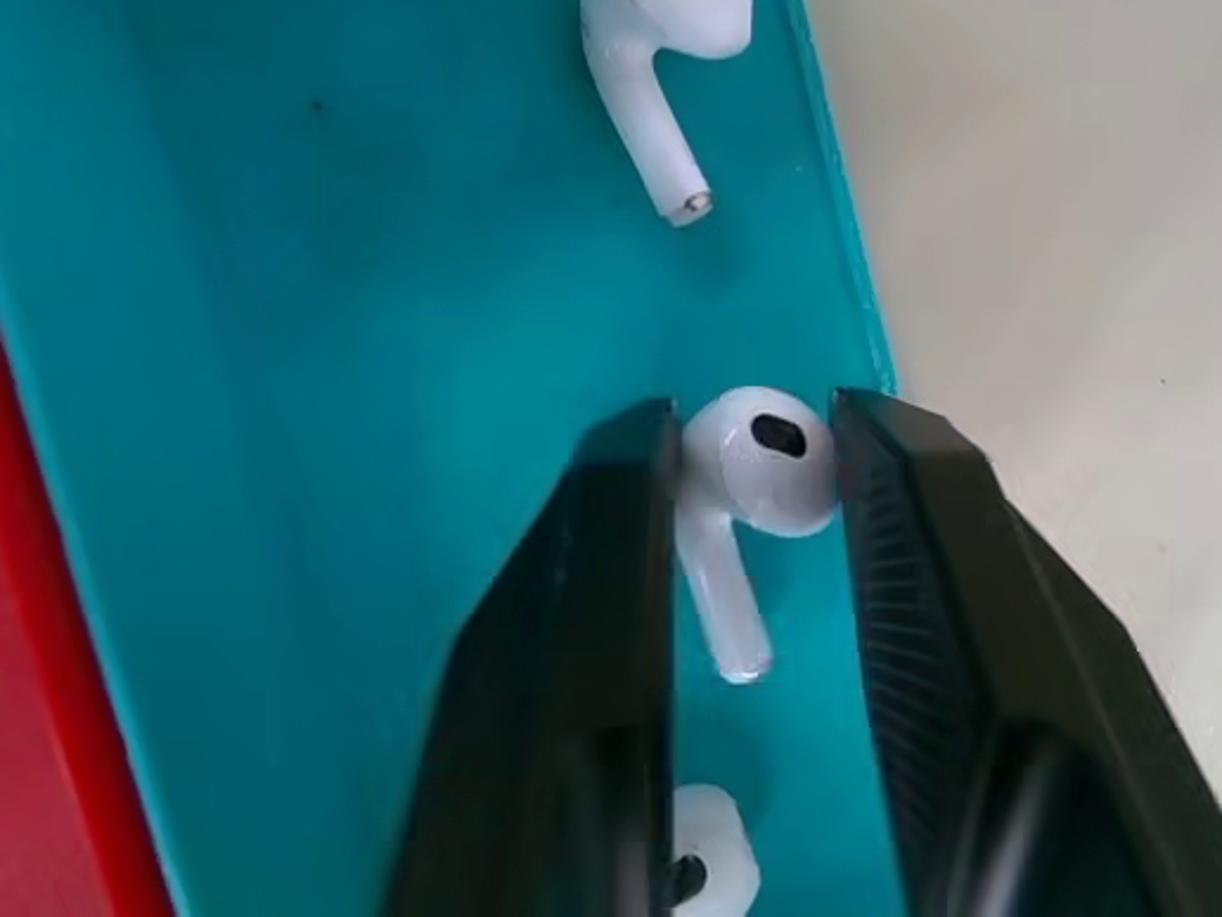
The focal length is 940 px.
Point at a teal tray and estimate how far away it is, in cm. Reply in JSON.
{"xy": [271, 361], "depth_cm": 12.9}
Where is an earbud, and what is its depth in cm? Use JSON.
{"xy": [759, 453], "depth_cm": 9.6}
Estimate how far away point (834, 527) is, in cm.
14.8
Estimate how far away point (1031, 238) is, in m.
0.157
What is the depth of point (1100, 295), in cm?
16.0
